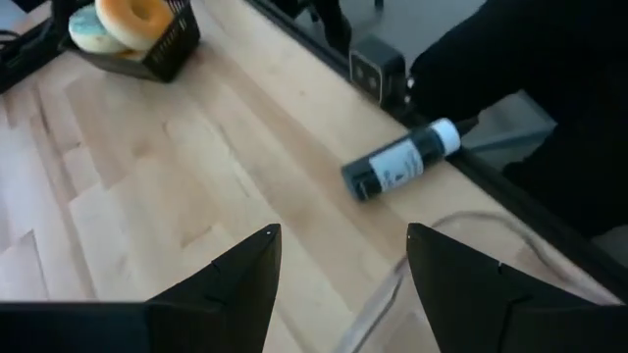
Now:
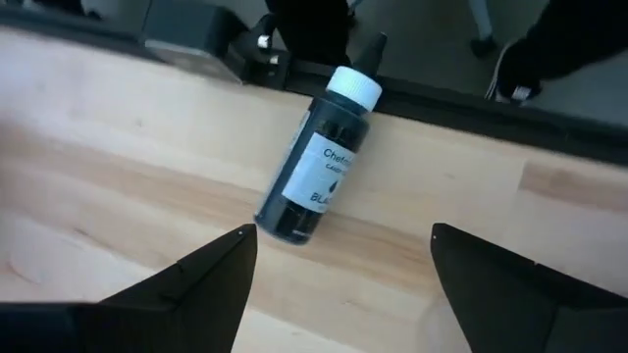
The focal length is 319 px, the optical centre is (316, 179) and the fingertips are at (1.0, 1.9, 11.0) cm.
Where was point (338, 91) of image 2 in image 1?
[437, 129]
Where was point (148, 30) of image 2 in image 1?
[357, 46]
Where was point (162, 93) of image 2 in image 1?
[327, 87]
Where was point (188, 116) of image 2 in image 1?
[334, 106]
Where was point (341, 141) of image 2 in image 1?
[421, 154]
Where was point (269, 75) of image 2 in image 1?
[396, 108]
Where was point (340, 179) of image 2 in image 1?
[405, 176]
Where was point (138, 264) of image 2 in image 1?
[240, 166]
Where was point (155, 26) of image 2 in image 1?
[362, 46]
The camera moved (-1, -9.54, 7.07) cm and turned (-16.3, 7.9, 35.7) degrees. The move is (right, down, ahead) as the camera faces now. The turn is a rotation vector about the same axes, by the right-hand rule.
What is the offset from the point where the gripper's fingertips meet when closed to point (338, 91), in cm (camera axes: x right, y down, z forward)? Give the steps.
Same point in image 1: (437, 129)
Lens distortion: small
Without the rotation = (437, 129) rotated by (16.3, -7.9, -35.7) degrees = (318, -17)
Parallax in y = -17 − 91 = -108 px
Pixels from centre = -17 − 179 = -196 px
Depth = (focal length × move down − pixels from centre × move ahead) ÷ parallax = (319 × (-9.54) − (-196) × 7.07) ÷ (-108) = (-3043.26 − (-1385.72)) ÷ (-108) = -1657.54 ÷ (-108) = 15.3 cm
Right of the camera = (x − centre x) × depth ÷ focal length = (338 − 316) × 15.3 ÷ 319 = 1.1 cm
Down from the camera = (y − centre y) × depth ÷ focal length = (91 − 179) × 15.3 ÷ 319 = -4.2 cm
From the fingertips = (right, down, depth) − fingertips = (1.1, -4.2, 15.3) − (1.0, 1.9, 11.0) = (0.1, -6.1, 4.3) cm
Between the fingers? no
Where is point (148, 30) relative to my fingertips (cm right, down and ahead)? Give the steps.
Same point in image 1: (357, 46)
Lens distortion: small
Without the rotation = (357, 46) rotated by (16.3, -7.9, -35.7) degrees = (186, -59)
Parallax in y = -59 − 30 = -89 px
Pixels from centre = -59 − 179 = -238 px
Depth = (focal length × move down − pixels from centre × move ahead) ÷ parallax = (319 × (-9.54) − (-238) × 7.07) ÷ (-89) = (-3043.26 − (-1682.66)) ÷ (-89) = -1360.6 ÷ (-89) = 15.3 cm
Right of the camera ≈ -8.2 cm
Down from the camera ≈ -7.2 cm
From the fingertips = (right, down, depth) − fingertips = (-8.2, -7.2, 15.3) − (1.0, 1.9, 11.0) = (-9.2, -9.1, 4.3) cm
Between the fingers? no
